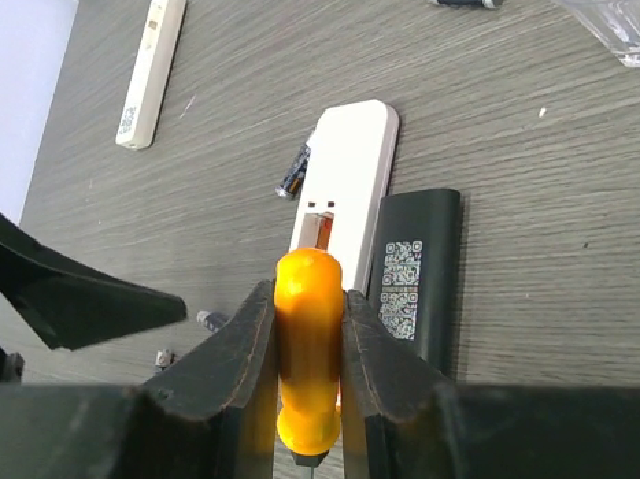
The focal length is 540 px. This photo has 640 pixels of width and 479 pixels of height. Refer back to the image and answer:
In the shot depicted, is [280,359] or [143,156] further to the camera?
[143,156]

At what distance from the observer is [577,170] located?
0.194 m

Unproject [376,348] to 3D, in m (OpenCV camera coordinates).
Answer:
(0.010, 0.020, 0.097)

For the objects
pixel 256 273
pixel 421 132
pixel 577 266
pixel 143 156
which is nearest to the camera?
pixel 577 266

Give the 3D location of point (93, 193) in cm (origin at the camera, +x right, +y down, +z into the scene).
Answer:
(-23.1, -4.7, 54.6)

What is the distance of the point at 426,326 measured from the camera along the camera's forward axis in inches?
8.13

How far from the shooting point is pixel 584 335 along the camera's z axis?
0.179 metres

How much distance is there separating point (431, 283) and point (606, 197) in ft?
0.227

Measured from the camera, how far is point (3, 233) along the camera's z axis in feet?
0.802

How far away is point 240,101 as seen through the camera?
37.9 cm

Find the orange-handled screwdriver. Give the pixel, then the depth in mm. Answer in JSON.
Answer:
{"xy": [311, 344], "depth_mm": 124}

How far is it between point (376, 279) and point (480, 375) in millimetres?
57

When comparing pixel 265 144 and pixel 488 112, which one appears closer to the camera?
pixel 488 112

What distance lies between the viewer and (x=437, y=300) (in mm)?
207

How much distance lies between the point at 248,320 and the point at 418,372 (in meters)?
0.040

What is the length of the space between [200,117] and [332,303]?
33.4 centimetres

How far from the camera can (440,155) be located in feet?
0.790

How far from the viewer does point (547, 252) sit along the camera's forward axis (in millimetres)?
195
